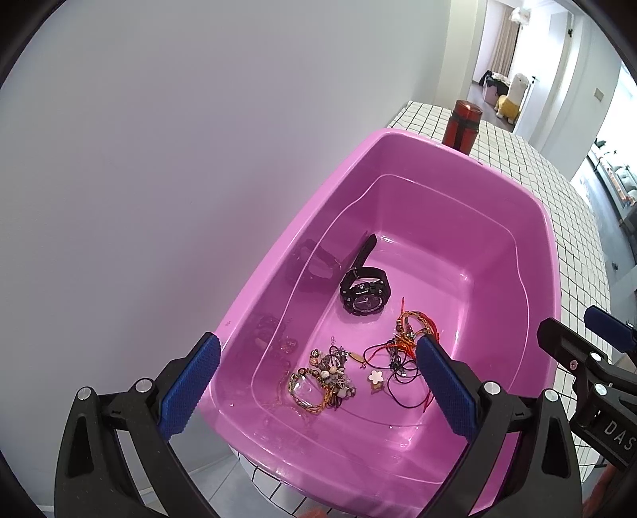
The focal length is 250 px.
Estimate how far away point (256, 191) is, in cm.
26.1
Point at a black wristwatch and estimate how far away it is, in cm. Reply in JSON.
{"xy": [368, 297], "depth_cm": 30.7}
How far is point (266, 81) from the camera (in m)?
0.182
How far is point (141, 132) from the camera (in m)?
0.111
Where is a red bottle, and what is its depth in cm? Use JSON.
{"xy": [463, 124], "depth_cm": 37.9}
